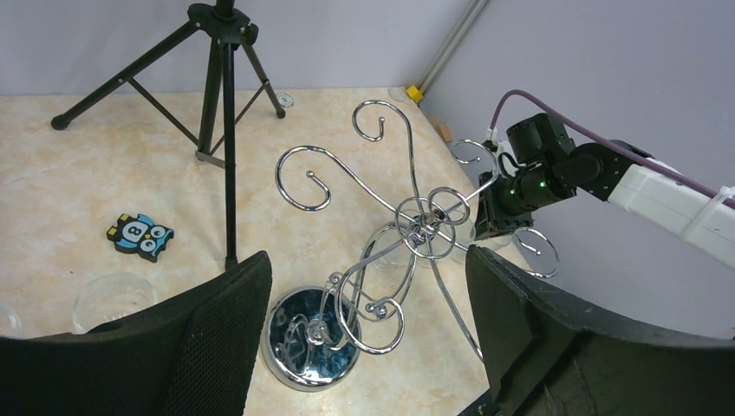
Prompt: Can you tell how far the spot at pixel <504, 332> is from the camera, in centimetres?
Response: 10.8

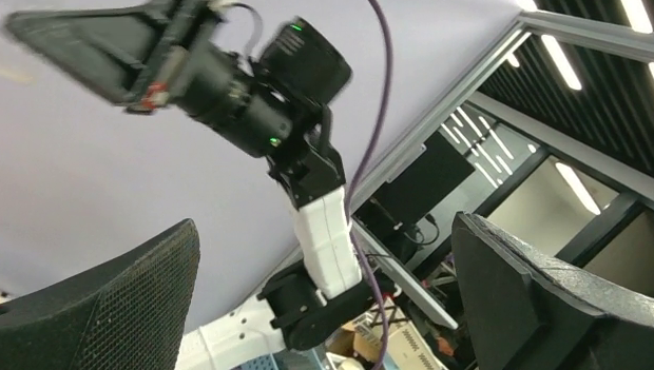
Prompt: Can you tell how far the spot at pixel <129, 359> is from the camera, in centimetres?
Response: 9.4

